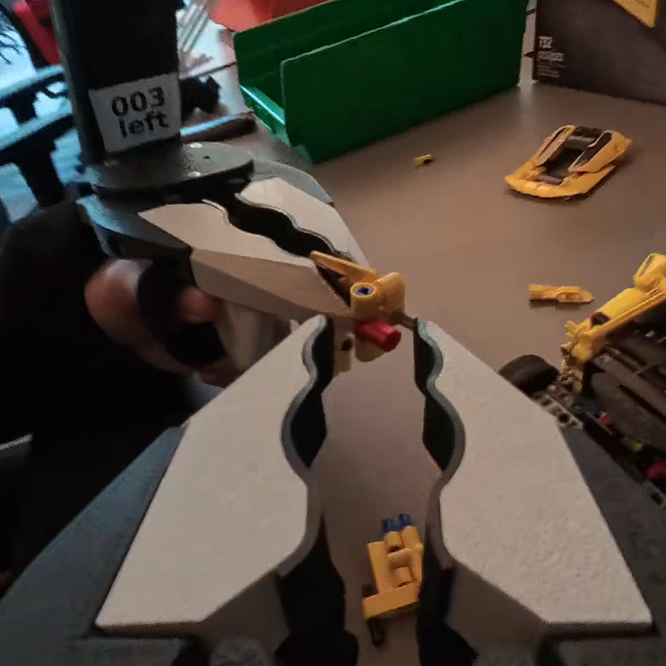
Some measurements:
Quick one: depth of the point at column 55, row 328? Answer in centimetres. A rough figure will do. Estimated at 31 centimetres.
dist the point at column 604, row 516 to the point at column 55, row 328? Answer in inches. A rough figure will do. It comes to 12 inches.
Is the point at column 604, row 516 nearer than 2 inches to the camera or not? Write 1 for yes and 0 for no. 0
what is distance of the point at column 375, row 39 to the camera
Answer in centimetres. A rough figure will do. Roughly 52 centimetres.
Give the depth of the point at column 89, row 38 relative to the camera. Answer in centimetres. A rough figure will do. Estimated at 22 centimetres.
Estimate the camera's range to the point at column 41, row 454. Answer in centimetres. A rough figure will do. About 31 centimetres from the camera.
